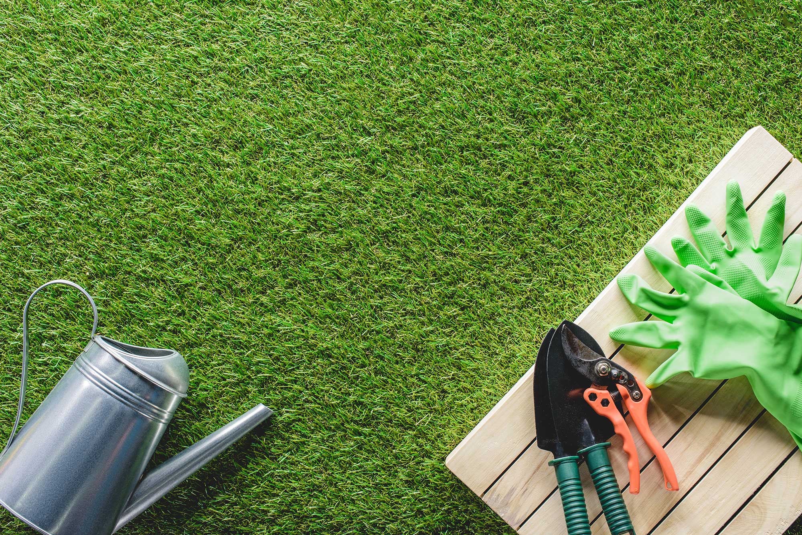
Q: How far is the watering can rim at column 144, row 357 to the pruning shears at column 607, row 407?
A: About 46.6 cm.
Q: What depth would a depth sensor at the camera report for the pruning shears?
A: About 58.1 cm.
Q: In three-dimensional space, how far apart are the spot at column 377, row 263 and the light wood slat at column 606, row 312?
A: About 27.3 cm.
